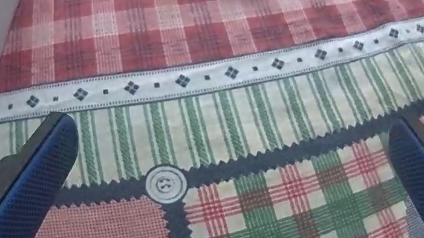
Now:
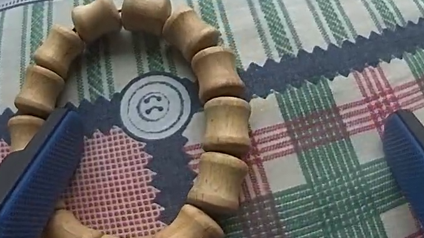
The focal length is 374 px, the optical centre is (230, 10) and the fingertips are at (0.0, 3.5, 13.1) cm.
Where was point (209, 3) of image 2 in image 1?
[195, 120]
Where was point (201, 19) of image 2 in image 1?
[190, 130]
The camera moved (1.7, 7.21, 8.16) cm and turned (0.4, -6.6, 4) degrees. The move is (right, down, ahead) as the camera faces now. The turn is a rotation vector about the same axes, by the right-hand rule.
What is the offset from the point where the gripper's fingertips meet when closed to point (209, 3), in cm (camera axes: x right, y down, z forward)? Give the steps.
Match in image 1: (195, 120)
Lens distortion: small
Without the rotation = (195, 120) rotated by (-0.4, 6.6, -4) degrees = (246, 123)
Disparity in y = 123 - 3 = 120 px
Pixels from centre = 123 - 10 = 113 px
Depth = (focal length * move down - pixels from centre * move ahead) / disparity = (374 * 7.21 - 113 * 8.16) / 120 = (2696.54 - 922.08) / 120 = 1774.46 / 120 = 14.8 cm
Right of the camera = (x - centre x) * depth / focal length = (209 - 230) * 14.8 / 374 = -0.8 cm
Down from the camera = (y - centre y) * depth / focal length = (3 - 10) * 14.8 / 374 = -0.3 cm
Offset = (right, down, depth) - fingertips = (-0.8, -0.3, 14.8) - (0.0, 3.5, 13.1) = (-0.8, -3.8, 1.7) cm
If I closed now, would that point be between the fingertips? no
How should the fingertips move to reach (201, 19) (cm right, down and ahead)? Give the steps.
Match in image 1: (190, 130)
Lens distortion: too large to triangulate
Estimated depth ≈ 13.6 cm
Right of the camera = (x - centre x) * depth / focal length = (201 - 230) * 13.6 / 374 = -1.1 cm
Down from the camera = (y - centre y) * depth / focal length = (19 - 10) * 13.6 / 374 = 0.3 cm
Offset = (right, down, depth) - fingertips = (-1.1, 0.3, 13.6) - (0.0, 3.5, 13.1) = (-1.1, -3.2, 0.5) cm
If I closed now, would that point be between the fingertips? no
